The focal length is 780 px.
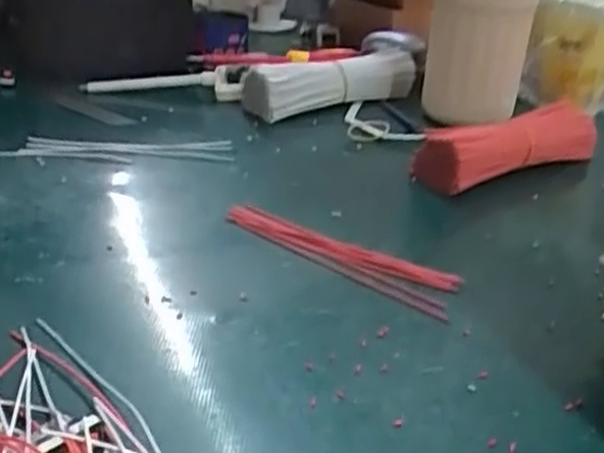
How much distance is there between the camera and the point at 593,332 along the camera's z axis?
0.353 metres

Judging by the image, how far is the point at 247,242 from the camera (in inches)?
17.31

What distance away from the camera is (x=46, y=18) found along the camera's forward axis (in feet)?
2.755

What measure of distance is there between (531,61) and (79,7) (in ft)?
1.483

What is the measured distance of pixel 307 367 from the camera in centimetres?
32.4

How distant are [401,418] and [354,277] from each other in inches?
4.42

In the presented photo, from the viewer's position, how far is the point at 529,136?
0.473m

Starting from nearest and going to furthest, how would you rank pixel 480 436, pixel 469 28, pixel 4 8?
pixel 480 436 → pixel 469 28 → pixel 4 8

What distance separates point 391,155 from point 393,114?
0.046 metres

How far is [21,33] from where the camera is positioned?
36.19 inches

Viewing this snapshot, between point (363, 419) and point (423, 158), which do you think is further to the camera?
point (423, 158)

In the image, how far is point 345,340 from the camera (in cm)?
34.1

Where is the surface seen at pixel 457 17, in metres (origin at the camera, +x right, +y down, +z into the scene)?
(0.088, -0.118, 0.442)

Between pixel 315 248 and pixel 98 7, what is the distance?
1.367 feet

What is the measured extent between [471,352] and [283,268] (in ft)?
0.364

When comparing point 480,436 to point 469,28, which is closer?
point 480,436

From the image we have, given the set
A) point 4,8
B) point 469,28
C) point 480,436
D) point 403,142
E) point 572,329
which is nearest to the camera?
point 480,436

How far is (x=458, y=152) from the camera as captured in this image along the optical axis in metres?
0.441

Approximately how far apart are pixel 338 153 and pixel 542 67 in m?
0.151

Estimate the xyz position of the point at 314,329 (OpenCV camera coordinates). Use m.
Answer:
(0.006, 0.046, 0.351)

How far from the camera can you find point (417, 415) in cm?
30.0

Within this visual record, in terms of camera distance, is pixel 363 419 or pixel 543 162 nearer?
pixel 363 419

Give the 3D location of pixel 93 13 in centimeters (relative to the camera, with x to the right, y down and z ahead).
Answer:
(-19.9, -20.3, 74.5)
